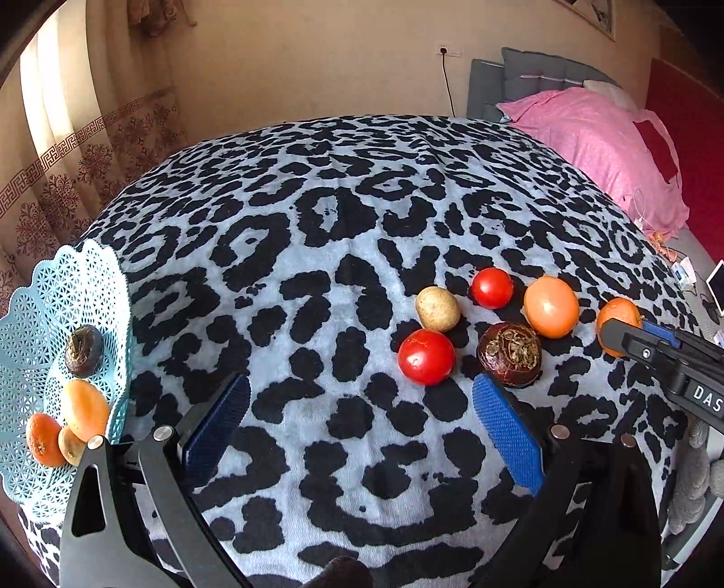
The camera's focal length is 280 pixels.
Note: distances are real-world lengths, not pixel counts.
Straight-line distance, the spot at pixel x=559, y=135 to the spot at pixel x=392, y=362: 138.3 cm.
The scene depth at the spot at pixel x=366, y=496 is 10.8 cm.
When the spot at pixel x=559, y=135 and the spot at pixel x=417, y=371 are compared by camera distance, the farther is the spot at pixel x=559, y=135.
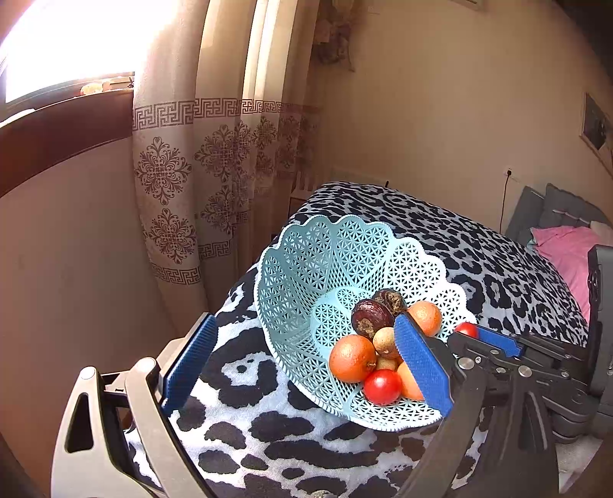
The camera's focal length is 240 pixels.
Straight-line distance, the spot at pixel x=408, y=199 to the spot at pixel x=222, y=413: 54.5 cm.
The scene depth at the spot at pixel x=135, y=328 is 52.6 cm.
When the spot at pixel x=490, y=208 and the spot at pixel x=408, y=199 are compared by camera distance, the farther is the spot at pixel x=490, y=208.
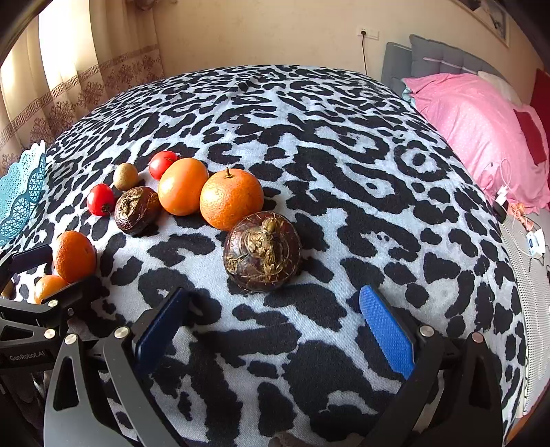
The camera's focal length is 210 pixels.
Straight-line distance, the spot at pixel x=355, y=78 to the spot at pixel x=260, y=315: 45.2 cm.
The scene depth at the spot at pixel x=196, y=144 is 19.4 cm.
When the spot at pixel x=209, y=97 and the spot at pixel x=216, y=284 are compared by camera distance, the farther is the spot at pixel x=209, y=97.
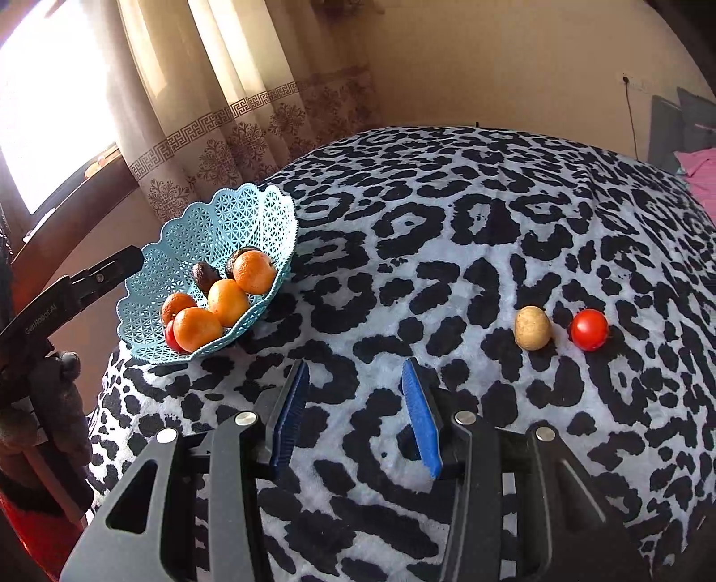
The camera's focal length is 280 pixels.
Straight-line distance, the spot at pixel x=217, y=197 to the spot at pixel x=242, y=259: 13.4 cm.
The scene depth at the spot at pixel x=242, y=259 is 21.8 cm.
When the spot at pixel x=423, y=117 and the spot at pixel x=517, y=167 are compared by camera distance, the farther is the spot at pixel x=423, y=117.
